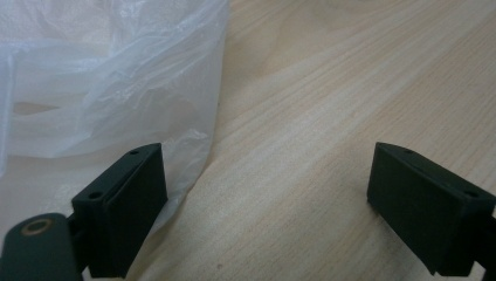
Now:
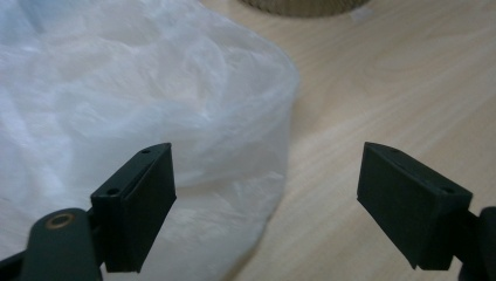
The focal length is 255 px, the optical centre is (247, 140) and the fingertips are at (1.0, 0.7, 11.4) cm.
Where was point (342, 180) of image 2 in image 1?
[293, 133]
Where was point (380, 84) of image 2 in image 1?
[346, 16]
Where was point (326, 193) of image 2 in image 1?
[273, 150]
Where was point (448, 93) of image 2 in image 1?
[426, 23]
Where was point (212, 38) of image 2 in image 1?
out of view
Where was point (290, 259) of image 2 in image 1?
[221, 235]
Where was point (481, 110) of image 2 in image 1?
[463, 42]
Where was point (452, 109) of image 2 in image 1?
[430, 42]
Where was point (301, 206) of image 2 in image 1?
[239, 168]
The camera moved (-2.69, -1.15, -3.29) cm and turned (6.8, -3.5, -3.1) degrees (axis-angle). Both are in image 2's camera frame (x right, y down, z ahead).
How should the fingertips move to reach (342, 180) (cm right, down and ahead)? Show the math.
Match in image 1: (293, 133)
Lens distortion: small
Corrected for the turn = (293, 133) rotated by (-6.8, 3.5, 3.1) degrees = (309, 166)
Disparity in x = 309 - 342 = -33 px
Pixels from centre = 309 - 247 = 62 px
Depth = (focal length * move right - pixels from centre * move ahead) / disparity = (255 * (-2.69) - 62 * (-3.29)) / (-33) = (-685.95 - (-203.98)) / (-33) = -481.97 / (-33) = 14.6 cm
Right of the camera = (x - centre x) * depth / focal length = (342 - 247) * 14.6 / 255 = 5.4 cm
Down from the camera = (y - centre y) * depth / focal length = (180 - 140) * 14.6 / 255 = 2.3 cm
Offset = (right, down, depth) - fingertips = (5.4, 2.3, 14.6) - (1.0, 0.7, 11.4) = (4.4, 1.6, 3.2) cm
Would the fingertips close on that exact spot? no
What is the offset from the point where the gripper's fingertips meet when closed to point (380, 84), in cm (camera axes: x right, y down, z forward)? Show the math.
Match in image 1: (346, 16)
Lens distortion: small
Corrected for the turn = (346, 16) rotated by (-6.8, 3.5, 3.1) degrees = (365, 55)
Disparity in y = 55 - 84 = -29 px
Pixels from centre = 55 - 140 = -85 px
Depth = (focal length * move down - pixels from centre * move ahead) / disparity = (255 * (-1.15) - (-85) * (-3.29)) / (-29) = (-293.25 - 279.65) / (-29) = -572.9 / (-29) = 19.8 cm
Right of the camera = (x - centre x) * depth / focal length = (380 - 247) * 19.8 / 255 = 10.3 cm
Down from the camera = (y - centre y) * depth / focal length = (84 - 140) * 19.8 / 255 = -4.3 cm
Offset = (right, down, depth) - fingertips = (10.3, -4.3, 19.8) - (1.0, 0.7, 11.4) = (9.3, -5.0, 8.4) cm
Would the fingertips close on that exact spot? no
